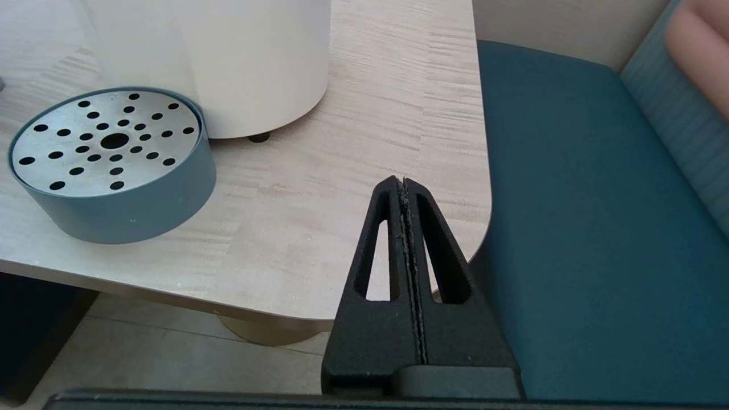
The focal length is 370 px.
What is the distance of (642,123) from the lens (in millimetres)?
923

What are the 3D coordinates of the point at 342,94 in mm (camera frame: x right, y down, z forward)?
(-25, -123, 400)

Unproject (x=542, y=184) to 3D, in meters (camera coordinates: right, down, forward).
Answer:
(0.371, -0.046, 0.754)

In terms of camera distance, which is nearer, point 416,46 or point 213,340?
point 416,46

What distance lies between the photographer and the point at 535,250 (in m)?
0.647

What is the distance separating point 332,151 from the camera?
13.31 inches

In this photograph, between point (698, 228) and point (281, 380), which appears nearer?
point (698, 228)

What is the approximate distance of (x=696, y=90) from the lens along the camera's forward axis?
851 mm

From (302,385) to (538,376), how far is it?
622mm

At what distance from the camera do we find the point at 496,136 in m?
0.846

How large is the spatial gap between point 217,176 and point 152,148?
0.059 m

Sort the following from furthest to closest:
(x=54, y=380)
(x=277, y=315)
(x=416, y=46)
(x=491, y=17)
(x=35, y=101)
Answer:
1. (x=491, y=17)
2. (x=54, y=380)
3. (x=416, y=46)
4. (x=35, y=101)
5. (x=277, y=315)

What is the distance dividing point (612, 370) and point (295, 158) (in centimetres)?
54.2

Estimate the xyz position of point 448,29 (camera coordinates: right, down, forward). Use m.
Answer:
(0.123, -0.258, 0.529)

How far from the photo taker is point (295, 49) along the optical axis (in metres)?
0.297

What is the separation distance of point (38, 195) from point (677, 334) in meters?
0.804

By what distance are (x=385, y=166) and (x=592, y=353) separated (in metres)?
0.457

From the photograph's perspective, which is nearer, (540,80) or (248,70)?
(248,70)

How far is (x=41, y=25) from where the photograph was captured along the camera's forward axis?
0.469 meters

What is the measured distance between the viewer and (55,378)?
0.900 metres

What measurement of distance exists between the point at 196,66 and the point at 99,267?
15.8cm

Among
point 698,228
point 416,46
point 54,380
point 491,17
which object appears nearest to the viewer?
point 416,46

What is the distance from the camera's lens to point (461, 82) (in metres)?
0.437
